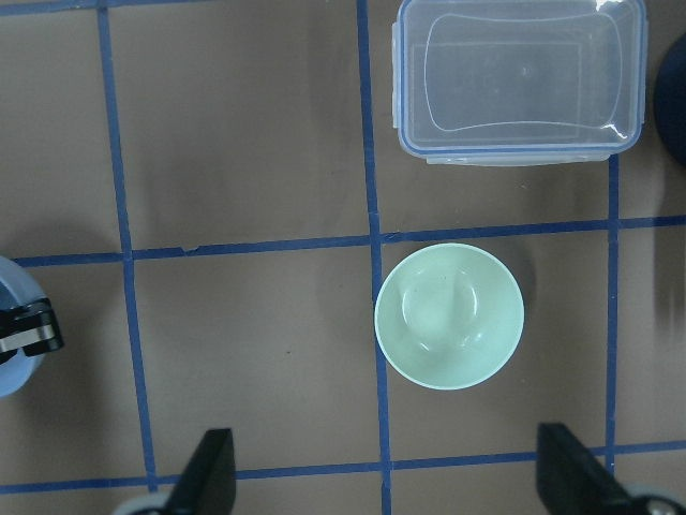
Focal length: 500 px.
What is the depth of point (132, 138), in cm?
47.4
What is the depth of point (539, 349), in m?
0.505
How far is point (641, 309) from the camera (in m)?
0.499
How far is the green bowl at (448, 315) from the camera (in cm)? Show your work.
True size ≈ 13.2 cm
Edge pixels: (375, 316), (523, 316)
Size in pixels = 523 - 375 = 148 px
Depth = focal length × true size / size in pixels = 500 × 13.2 / 148 = 44.6 cm
